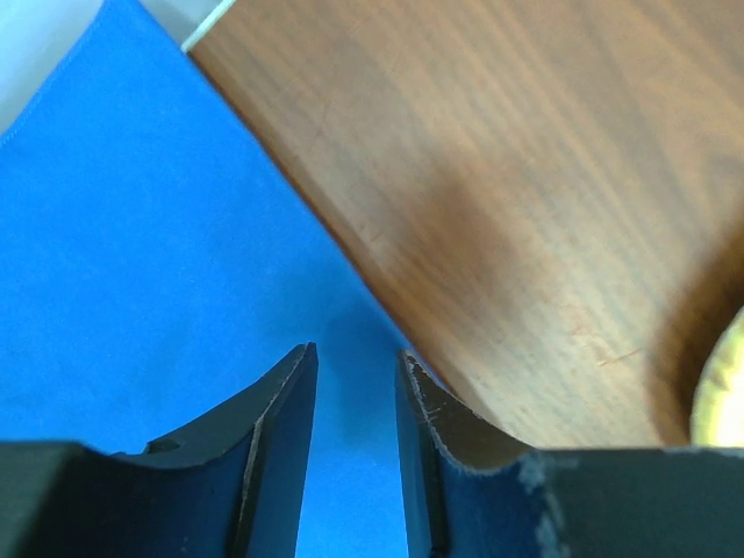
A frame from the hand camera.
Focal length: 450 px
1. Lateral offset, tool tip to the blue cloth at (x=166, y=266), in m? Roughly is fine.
0.07 m left
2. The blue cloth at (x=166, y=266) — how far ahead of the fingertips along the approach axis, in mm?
~36 mm
